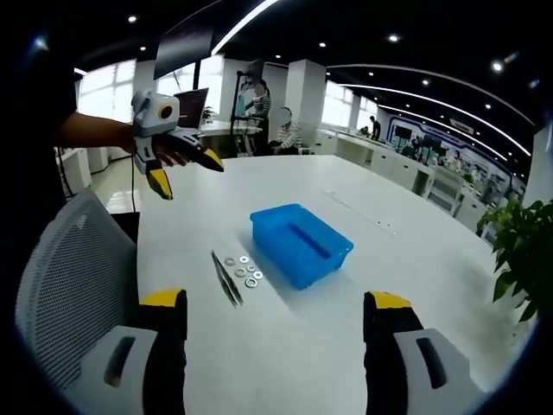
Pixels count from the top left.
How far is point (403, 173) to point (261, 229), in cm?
about 249.7 cm

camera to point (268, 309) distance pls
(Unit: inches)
about 9.1 in

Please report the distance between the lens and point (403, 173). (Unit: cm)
about 201.6 cm

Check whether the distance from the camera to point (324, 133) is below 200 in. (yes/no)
yes

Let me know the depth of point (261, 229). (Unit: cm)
about 31.8 cm

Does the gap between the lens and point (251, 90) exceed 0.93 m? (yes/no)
yes

